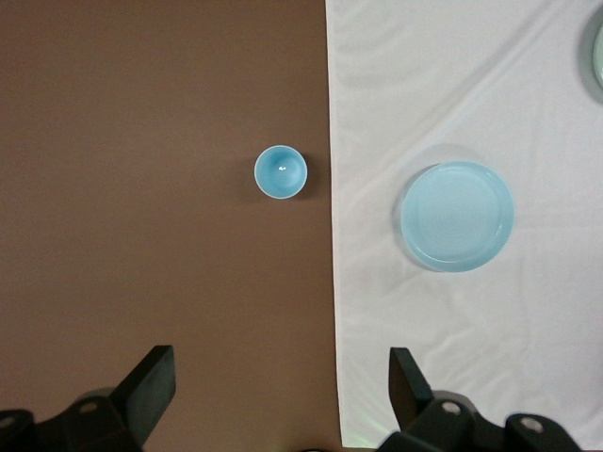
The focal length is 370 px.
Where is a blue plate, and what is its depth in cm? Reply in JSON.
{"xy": [457, 206], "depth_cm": 60.3}
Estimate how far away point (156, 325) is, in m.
0.653
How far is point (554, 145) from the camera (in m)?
0.589
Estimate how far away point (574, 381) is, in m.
0.647
